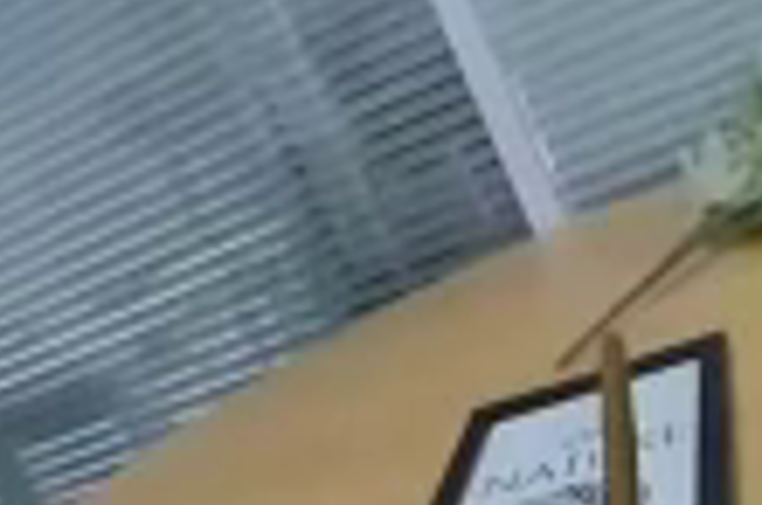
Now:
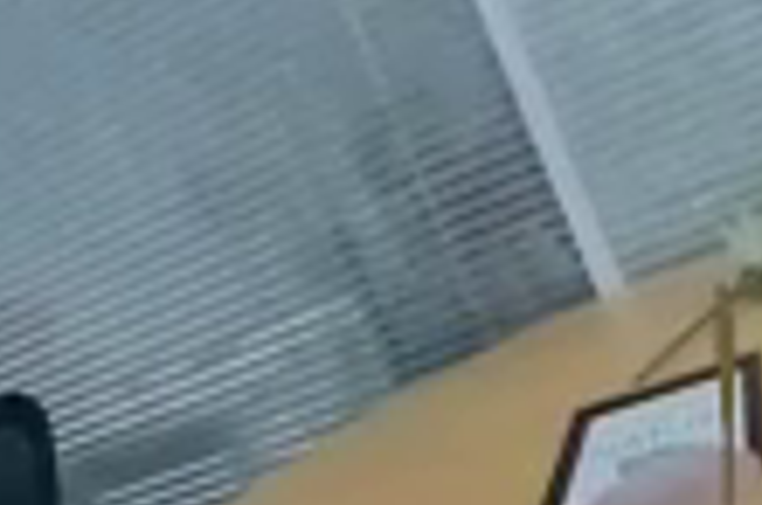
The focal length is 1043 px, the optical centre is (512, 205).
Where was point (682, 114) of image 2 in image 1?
[630, 29]
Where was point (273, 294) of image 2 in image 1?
[166, 232]
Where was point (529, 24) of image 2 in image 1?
out of view
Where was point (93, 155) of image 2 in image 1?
out of view
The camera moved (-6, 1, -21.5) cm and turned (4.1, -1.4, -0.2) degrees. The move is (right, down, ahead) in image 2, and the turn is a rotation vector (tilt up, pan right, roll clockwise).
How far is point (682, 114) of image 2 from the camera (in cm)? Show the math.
In image 1: (630, 29)
Lens distortion: small
Without the rotation = (630, 29) rotated by (-4.1, 1.4, 0.2) degrees = (655, 105)
Shift in x = 655 - 682 = -27 px
Pixels from centre = 655 - 512 = 143 px
Depth = (focal length * move right - pixels from centre * move ahead) / shift = (1043 * (-6) - 143 * (-21.5)) / (-27) = (-6258 - (-3074.5)) / (-27) = -3183.5 / (-27) = 117.9 cm
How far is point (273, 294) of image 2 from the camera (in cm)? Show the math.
In image 1: (166, 232)
Lens distortion: too large to triangulate
Depth ≈ 132.7 cm
